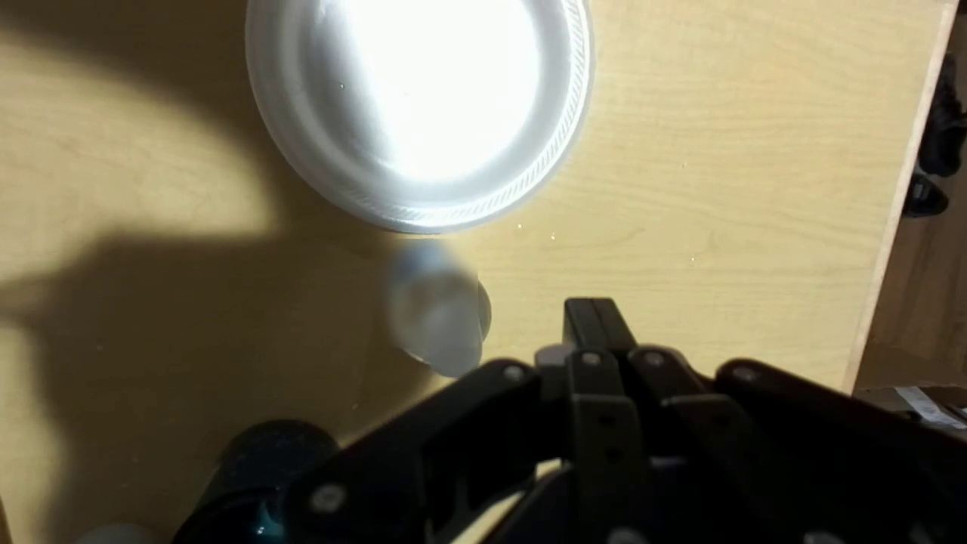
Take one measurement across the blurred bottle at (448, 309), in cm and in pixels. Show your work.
True span ≈ 6.0 cm
Endpoints: (386, 309), (489, 309)
Span in the image = 489 − 386 = 103 px
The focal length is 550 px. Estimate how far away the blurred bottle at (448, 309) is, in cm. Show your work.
Depth = focal length × true span ÷ span in the image = 550 × 6.0 ÷ 103 = 32.0 cm
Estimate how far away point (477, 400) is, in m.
0.110
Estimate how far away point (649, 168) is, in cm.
42.6
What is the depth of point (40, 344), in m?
0.356
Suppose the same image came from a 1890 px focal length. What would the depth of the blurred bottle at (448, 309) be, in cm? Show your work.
Depth = focal length × true span ÷ span in the image = 1890 × 6.0 ÷ 103 = 110.1 cm
